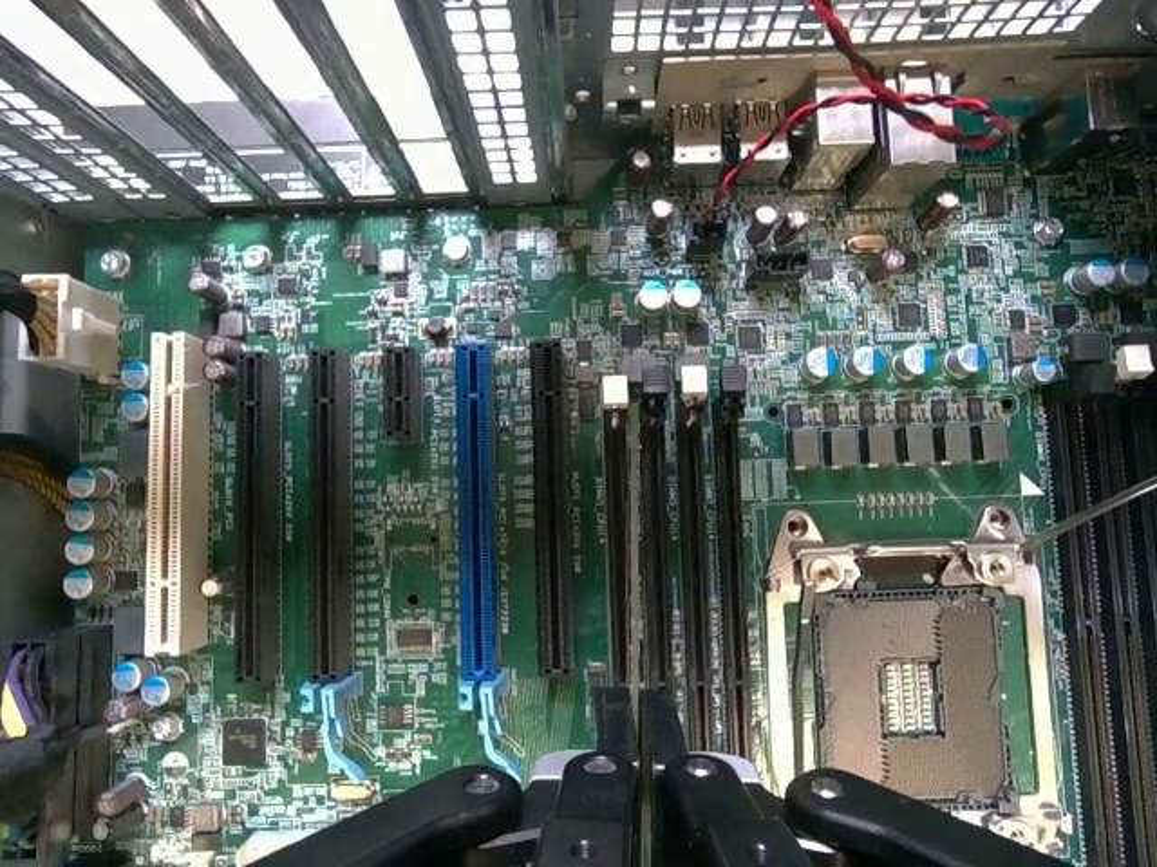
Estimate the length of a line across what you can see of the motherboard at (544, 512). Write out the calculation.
Real span ~ 26.2 cm
Edges: (118, 513), (1049, 512)
Span in pixels = sqrt((1049 - 118)**2 + (513 - 512)**2) = 931 px
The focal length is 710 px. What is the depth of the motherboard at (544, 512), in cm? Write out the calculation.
Depth = focal length * real span / span in pixels = 710 * 26.2 / 931 = 20.0 cm
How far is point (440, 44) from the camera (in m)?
0.14
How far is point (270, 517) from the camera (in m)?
0.20
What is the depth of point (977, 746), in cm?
19.1
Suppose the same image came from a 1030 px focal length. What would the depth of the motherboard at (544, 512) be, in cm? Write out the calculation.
Depth = focal length * real span / span in pixels = 1030 * 26.2 / 931 = 29.0 cm
